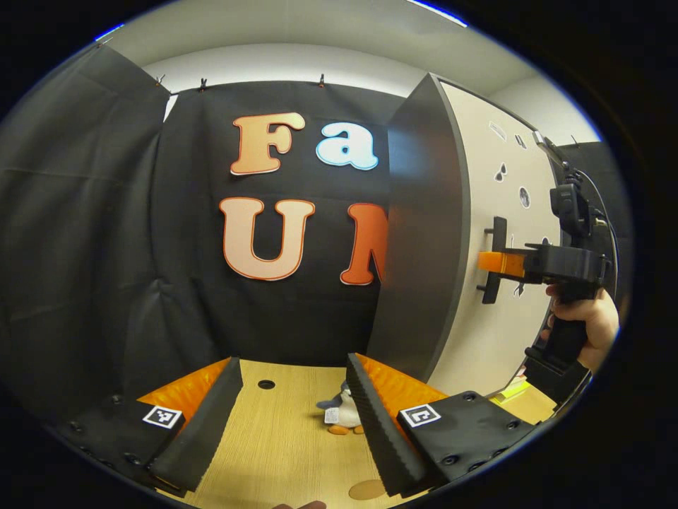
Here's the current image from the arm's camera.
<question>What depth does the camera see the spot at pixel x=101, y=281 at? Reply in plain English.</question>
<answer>The camera is separated from the spot at pixel x=101, y=281 by 38.9 cm.</answer>
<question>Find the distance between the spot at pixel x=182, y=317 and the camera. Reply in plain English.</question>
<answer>The image puts the spot at pixel x=182, y=317 at a depth of 68.5 cm.</answer>
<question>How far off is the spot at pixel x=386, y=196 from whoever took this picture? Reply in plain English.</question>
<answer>From where the picture was taken, the spot at pixel x=386, y=196 is about 78.7 cm away.</answer>
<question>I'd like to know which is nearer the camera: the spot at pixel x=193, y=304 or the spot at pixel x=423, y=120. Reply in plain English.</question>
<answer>Of the spot at pixel x=193, y=304 and the spot at pixel x=423, y=120, the shallower in depth is the spot at pixel x=423, y=120.</answer>
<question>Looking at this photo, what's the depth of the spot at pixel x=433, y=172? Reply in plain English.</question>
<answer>The distance between the camera and the spot at pixel x=433, y=172 comes out to 38.6 cm.</answer>
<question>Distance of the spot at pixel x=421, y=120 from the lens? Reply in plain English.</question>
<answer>The spot at pixel x=421, y=120 lies at roughly 39.8 cm from the camera.</answer>
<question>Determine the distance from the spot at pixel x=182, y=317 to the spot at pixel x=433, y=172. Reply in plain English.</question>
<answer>The estimated distance from the spot at pixel x=433, y=172 to the spot at pixel x=182, y=317 is 95.7 cm.</answer>
